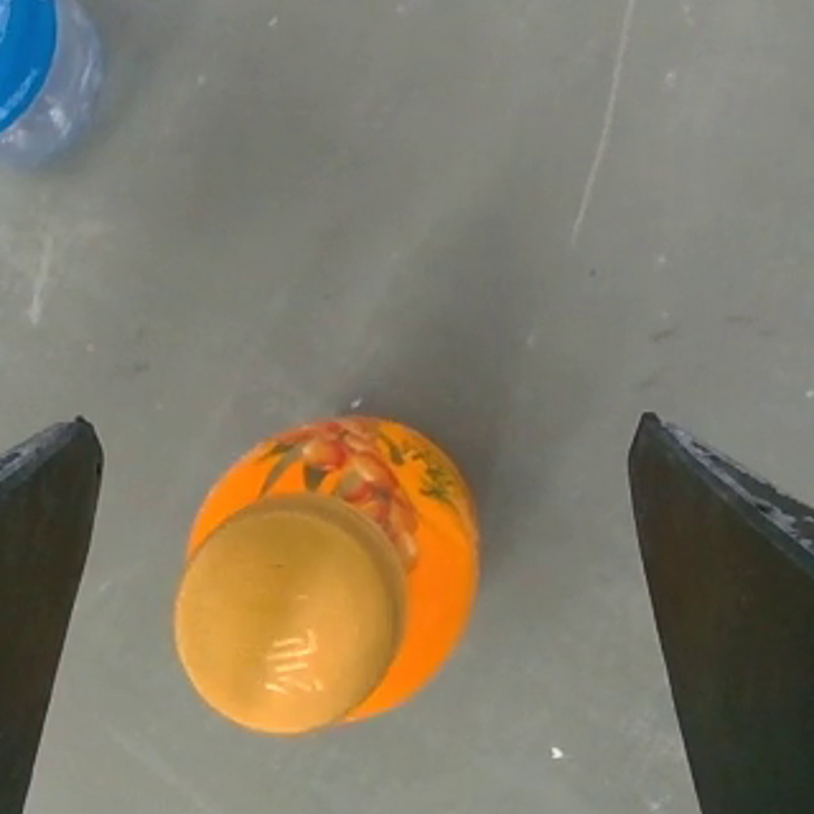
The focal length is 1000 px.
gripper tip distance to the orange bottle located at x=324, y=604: 35 millimetres.
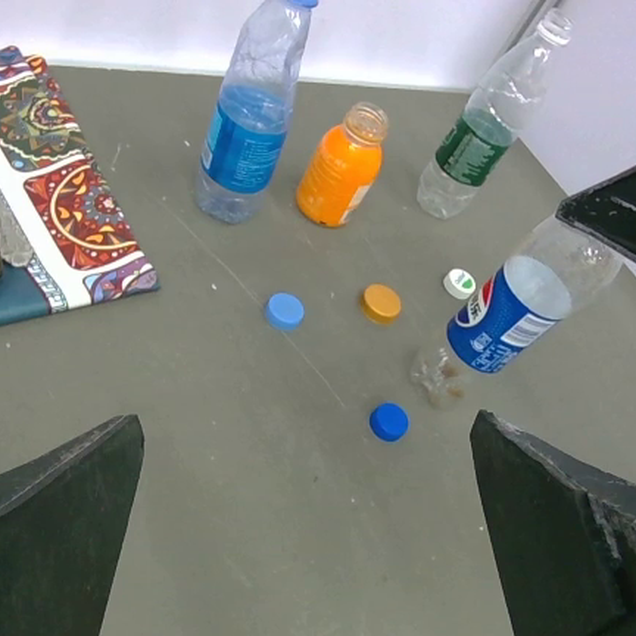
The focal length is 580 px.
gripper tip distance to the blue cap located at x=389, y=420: 329 millimetres.
